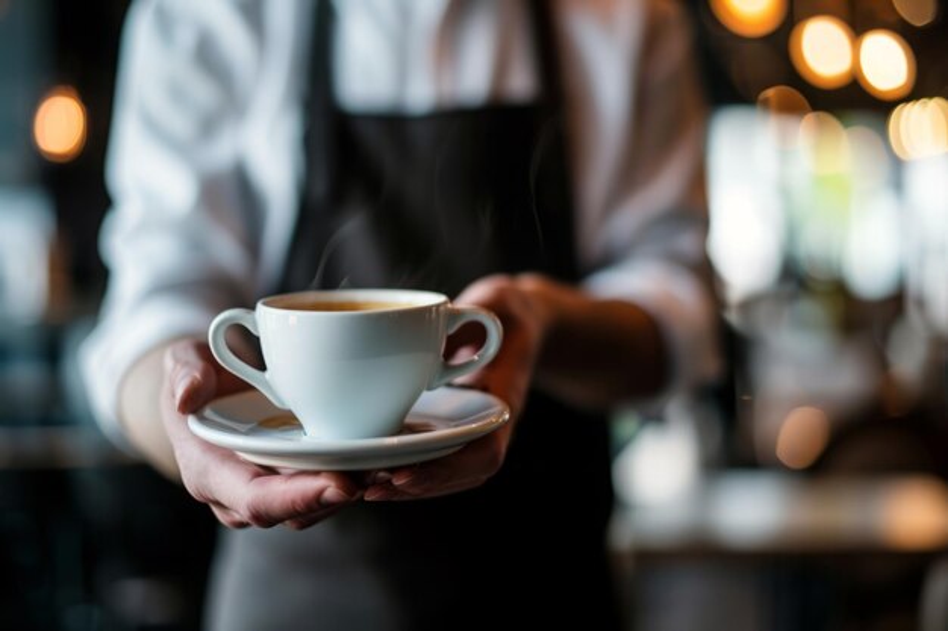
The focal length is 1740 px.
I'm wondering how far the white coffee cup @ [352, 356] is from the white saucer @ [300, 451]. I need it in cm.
~7.5 cm
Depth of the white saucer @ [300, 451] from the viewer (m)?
Roughly 0.758 m.
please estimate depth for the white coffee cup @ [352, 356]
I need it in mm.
Looks like 819 mm.
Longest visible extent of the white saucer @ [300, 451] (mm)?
around 146 mm
